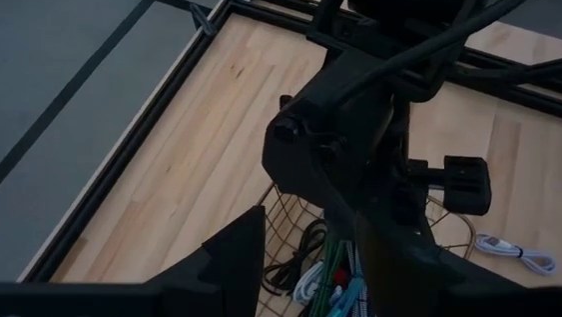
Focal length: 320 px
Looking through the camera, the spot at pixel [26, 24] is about 183 cm away.
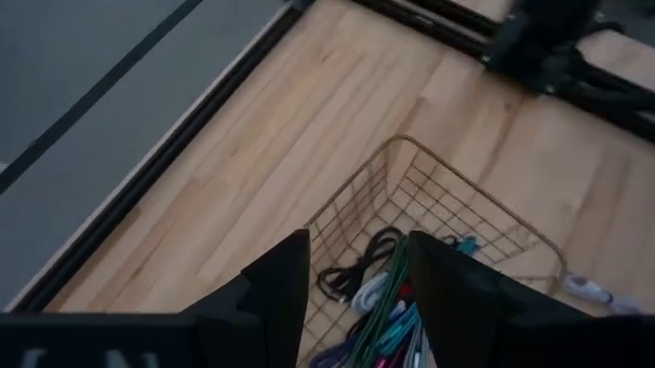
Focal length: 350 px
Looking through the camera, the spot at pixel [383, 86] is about 56 cm away.
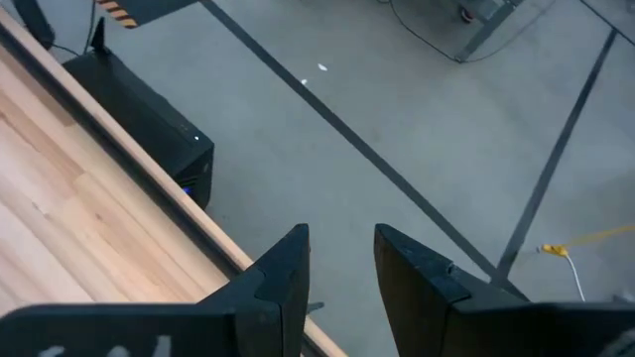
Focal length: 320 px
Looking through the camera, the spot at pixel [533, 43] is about 279 cm away.
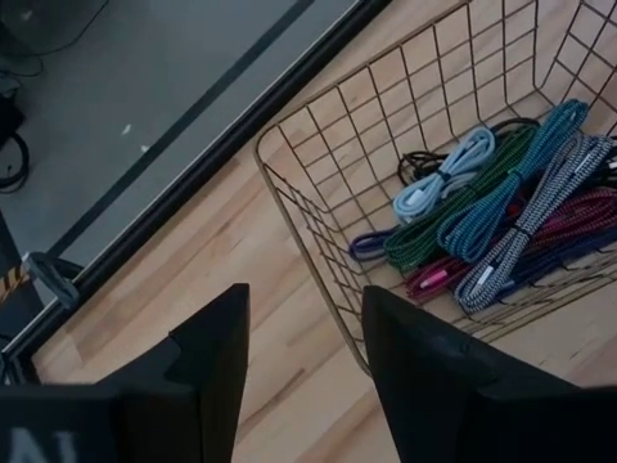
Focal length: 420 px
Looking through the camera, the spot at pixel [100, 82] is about 201 cm away.
